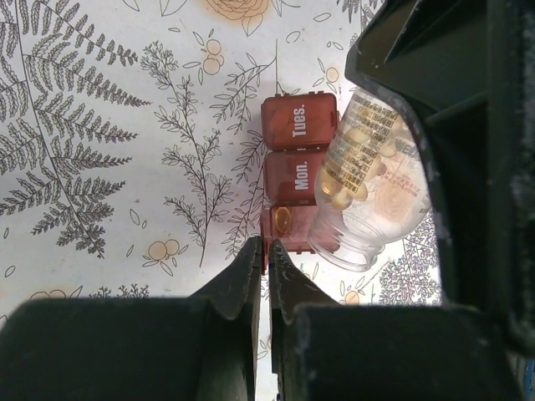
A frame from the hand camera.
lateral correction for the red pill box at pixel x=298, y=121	Right
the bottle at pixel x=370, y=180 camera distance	12.4 cm
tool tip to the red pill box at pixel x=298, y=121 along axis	6.0 cm
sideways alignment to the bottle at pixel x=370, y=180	4.1 cm to the right
